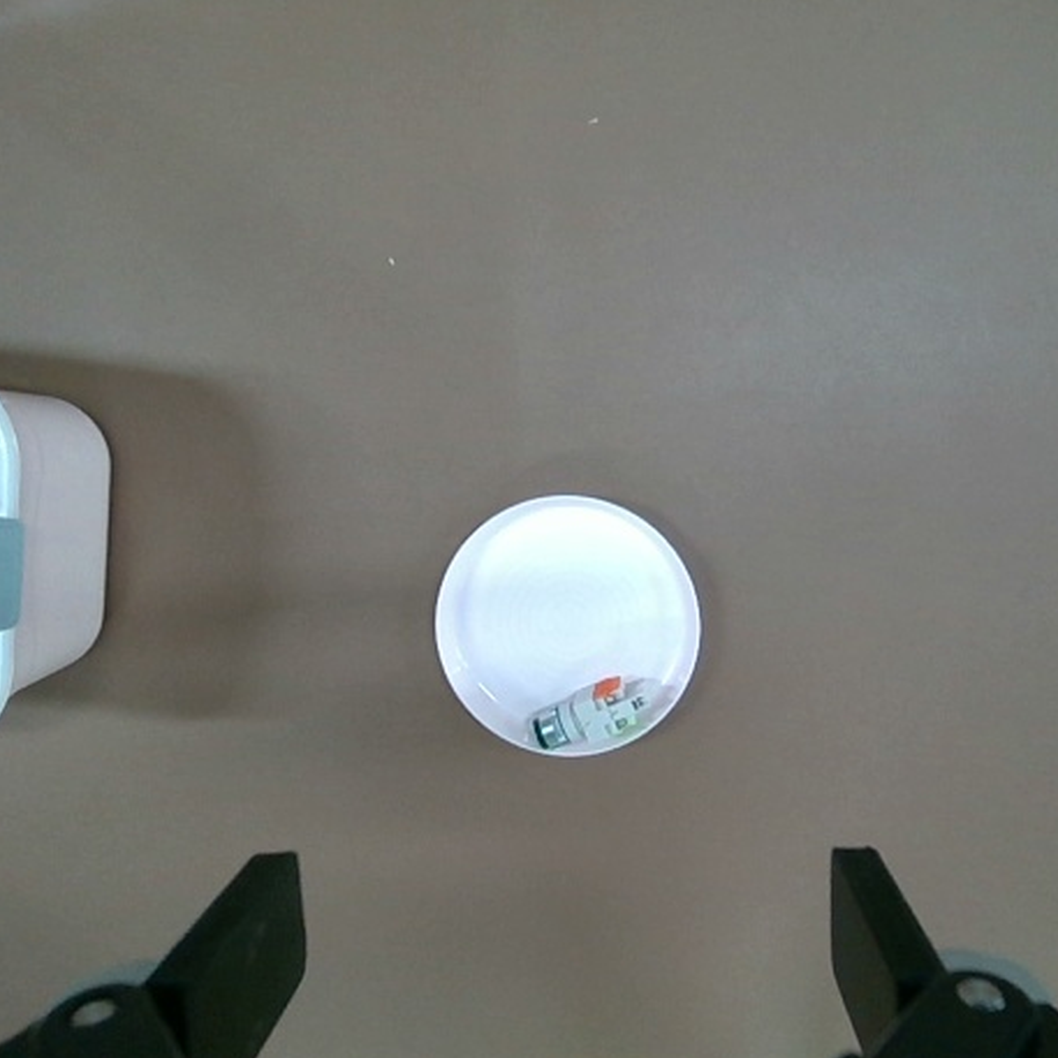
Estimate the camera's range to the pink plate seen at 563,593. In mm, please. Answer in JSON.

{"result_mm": 632}

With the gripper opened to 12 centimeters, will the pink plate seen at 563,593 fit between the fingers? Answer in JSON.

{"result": false}

